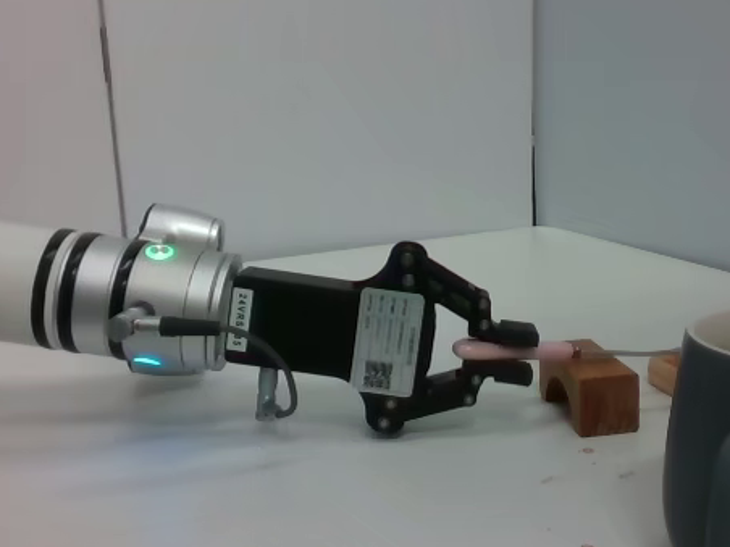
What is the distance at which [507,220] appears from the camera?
3.212 feet

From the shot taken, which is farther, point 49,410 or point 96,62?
point 96,62

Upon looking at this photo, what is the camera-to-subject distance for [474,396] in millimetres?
476

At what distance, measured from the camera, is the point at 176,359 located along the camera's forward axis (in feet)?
1.478

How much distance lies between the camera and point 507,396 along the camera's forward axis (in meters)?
0.521

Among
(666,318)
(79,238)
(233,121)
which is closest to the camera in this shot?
(79,238)

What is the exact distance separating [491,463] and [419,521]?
62 millimetres

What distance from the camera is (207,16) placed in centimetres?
81.9

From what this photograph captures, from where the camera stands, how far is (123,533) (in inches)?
15.48

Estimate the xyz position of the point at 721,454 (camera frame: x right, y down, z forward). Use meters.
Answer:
(0.103, 0.052, 0.280)

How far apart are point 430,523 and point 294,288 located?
12.9 centimetres

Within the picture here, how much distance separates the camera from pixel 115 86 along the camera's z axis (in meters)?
0.806

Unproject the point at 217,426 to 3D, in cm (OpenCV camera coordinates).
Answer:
(-7.3, 7.7, 49.9)

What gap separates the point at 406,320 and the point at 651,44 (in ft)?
1.531

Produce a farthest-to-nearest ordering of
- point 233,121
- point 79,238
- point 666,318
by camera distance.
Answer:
point 233,121
point 666,318
point 79,238

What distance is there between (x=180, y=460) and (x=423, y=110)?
1.744ft

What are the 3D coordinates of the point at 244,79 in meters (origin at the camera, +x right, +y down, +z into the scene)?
(-0.103, -0.166, 0.843)

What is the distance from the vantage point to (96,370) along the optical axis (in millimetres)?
597

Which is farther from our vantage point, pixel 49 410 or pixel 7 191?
pixel 7 191

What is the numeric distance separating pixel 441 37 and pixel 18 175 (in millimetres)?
386

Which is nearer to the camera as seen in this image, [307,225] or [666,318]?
[666,318]

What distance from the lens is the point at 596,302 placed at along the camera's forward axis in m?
0.700

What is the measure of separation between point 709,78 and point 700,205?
10.5cm
